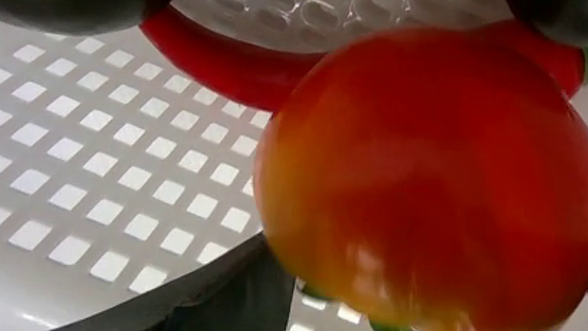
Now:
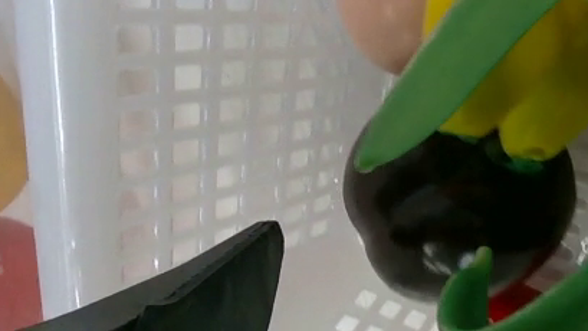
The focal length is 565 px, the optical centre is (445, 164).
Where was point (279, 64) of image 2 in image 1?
out of view
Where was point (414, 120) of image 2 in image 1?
out of view
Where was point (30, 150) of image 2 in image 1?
out of view
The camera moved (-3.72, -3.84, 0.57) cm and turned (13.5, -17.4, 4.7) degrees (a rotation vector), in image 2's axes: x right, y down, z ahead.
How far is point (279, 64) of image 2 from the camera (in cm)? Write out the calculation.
Same point in image 1: out of view, so can't triangulate
Depth by eye ≈ 16.7 cm
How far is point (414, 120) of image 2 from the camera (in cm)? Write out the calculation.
Same point in image 1: out of view, so can't triangulate
Depth by eye ≈ 9.2 cm
